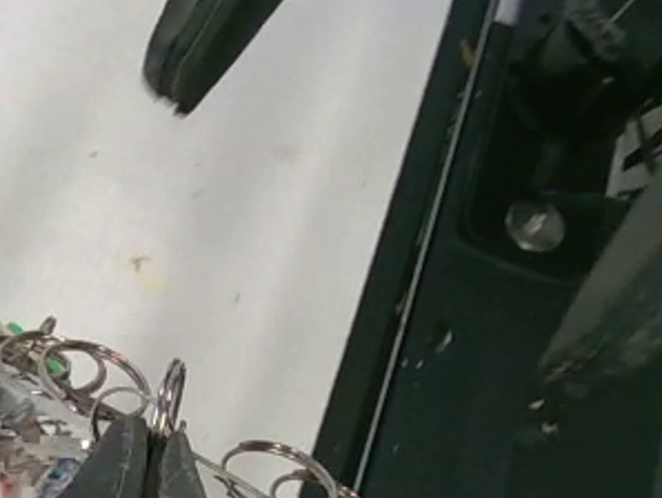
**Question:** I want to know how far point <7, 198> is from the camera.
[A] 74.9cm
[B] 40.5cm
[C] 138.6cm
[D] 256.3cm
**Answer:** B

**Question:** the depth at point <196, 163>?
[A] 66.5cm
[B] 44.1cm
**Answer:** B

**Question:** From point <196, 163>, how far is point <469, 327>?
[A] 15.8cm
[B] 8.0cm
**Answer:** A

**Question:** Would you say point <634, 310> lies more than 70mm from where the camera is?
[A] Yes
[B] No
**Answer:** A

